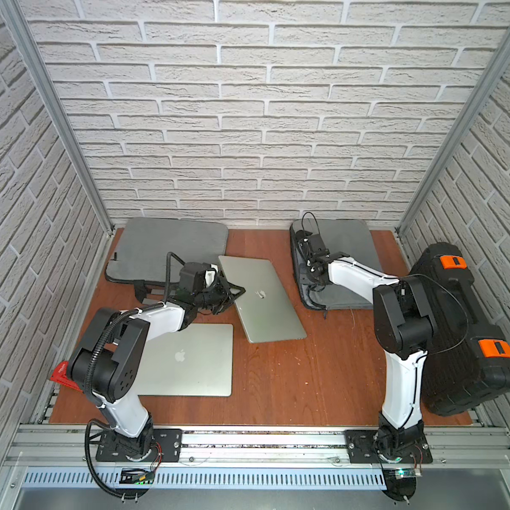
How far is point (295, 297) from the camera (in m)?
1.026
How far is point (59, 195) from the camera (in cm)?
93.9
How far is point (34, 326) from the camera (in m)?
0.827
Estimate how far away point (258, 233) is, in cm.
122.3
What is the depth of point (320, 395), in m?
0.837
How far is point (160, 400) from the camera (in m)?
0.826
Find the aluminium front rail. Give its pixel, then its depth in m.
(23, 453), 0.743 m
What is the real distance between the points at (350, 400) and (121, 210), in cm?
103.0
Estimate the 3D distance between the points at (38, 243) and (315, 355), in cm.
83.7
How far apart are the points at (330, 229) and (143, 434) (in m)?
0.926
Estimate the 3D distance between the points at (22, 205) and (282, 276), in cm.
78.5
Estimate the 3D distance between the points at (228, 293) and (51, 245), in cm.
53.9
